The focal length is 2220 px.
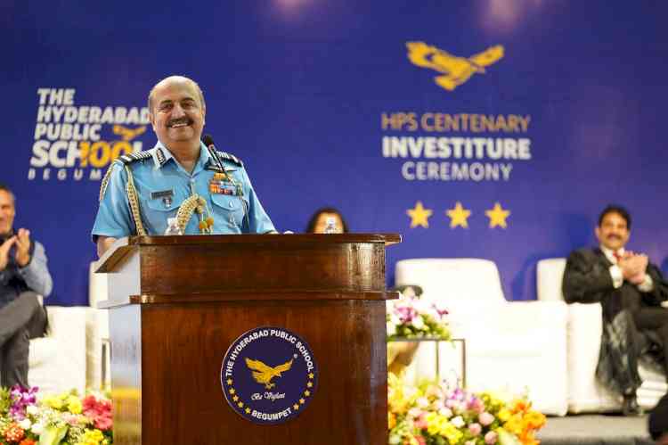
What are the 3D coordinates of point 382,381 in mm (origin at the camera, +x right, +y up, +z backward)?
(102, -332, -4656)

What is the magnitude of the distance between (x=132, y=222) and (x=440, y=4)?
9.50 meters

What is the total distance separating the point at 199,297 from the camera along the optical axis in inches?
172

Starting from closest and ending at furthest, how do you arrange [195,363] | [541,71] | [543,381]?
[195,363], [543,381], [541,71]

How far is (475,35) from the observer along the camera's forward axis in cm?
1498

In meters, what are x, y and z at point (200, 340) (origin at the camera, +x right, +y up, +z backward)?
(-0.26, -0.23, -4.35)

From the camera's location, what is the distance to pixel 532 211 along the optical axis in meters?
15.0

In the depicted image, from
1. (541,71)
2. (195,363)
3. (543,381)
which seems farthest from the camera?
(541,71)

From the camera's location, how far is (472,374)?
12594mm

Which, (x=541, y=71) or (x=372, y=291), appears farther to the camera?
(x=541, y=71)

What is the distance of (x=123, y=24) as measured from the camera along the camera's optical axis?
45.7ft

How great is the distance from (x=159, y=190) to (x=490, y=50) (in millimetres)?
9599

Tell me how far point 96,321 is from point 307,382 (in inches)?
322

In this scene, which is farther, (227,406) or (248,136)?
(248,136)

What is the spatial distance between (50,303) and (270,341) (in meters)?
9.36

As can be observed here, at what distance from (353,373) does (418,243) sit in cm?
1017

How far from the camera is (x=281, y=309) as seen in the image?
442cm

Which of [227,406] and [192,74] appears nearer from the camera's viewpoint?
[227,406]

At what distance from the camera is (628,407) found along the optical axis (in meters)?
12.7

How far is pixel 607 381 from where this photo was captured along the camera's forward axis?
12.8m

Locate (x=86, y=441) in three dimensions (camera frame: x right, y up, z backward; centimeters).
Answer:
(-75, -67, -678)

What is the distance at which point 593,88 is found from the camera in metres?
15.3

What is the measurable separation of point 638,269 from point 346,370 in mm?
9041
